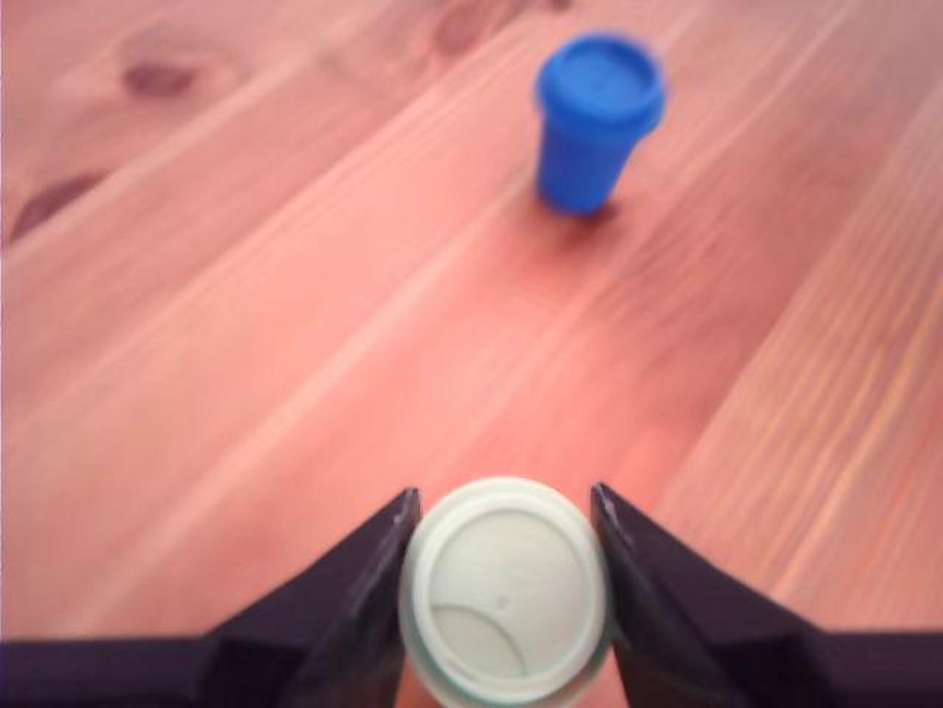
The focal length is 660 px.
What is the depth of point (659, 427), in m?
0.182
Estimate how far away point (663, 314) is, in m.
0.199
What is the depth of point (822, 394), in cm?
19.0
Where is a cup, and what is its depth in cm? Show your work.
Location: (600, 87)
Edges: (601, 34), (601, 205)
Size in the image = 205 − 34 = 171 px
True size ≈ 4.9 cm
Distance from the camera = focal length × true size ÷ size in the image = 660 × 4.9 ÷ 171 = 18.9 cm
